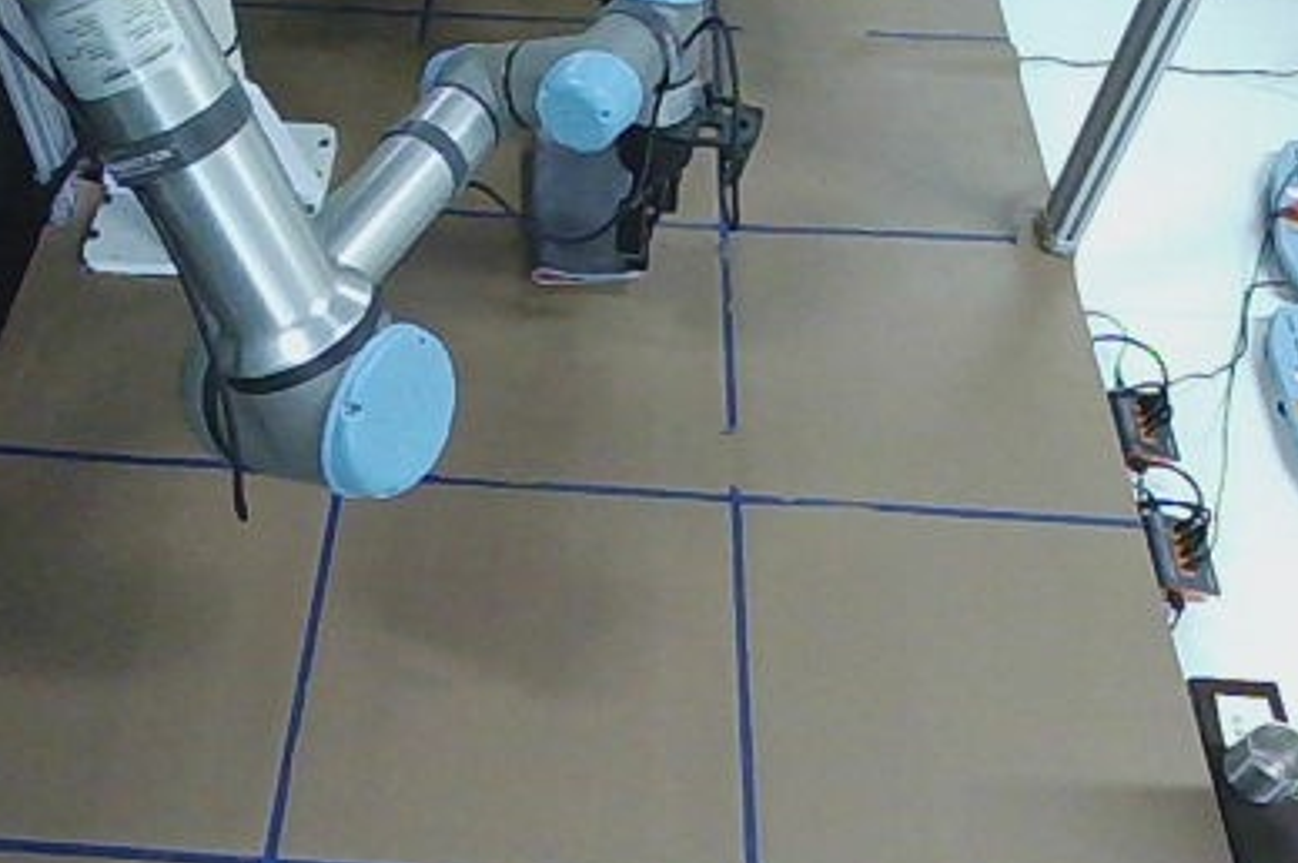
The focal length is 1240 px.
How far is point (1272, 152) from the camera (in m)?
1.694
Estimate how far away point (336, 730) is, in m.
1.093
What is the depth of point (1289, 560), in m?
1.323
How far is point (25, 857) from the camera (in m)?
1.028
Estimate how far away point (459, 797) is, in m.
1.057
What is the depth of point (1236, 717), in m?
1.137
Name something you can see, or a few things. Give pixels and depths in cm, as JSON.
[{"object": "aluminium frame post", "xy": [1155, 58], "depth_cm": 121.3}, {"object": "black power strip", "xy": [1142, 413], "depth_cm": 138.0}, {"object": "silver metal cylinder", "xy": [1272, 764], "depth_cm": 109.2}]
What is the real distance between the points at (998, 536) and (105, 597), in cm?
86.5
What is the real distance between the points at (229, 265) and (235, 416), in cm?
13.5
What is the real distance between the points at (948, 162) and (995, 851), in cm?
89.4
